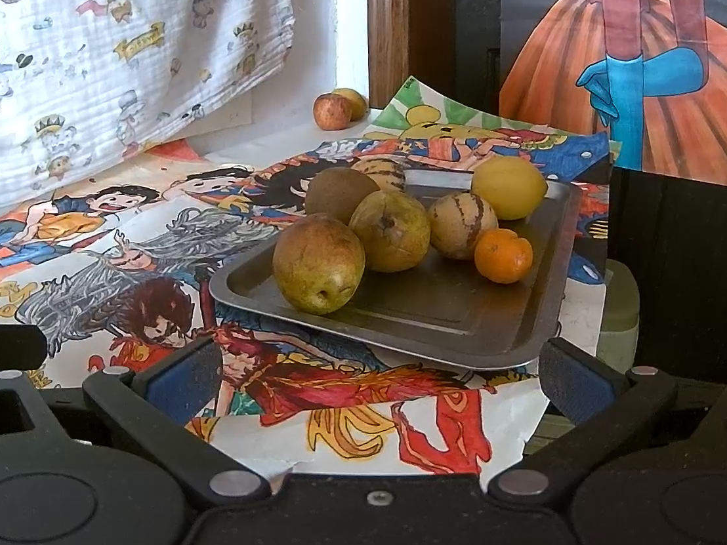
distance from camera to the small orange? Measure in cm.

29.4

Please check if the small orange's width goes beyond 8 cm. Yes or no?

no

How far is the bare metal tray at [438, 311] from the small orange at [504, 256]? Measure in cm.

5.4

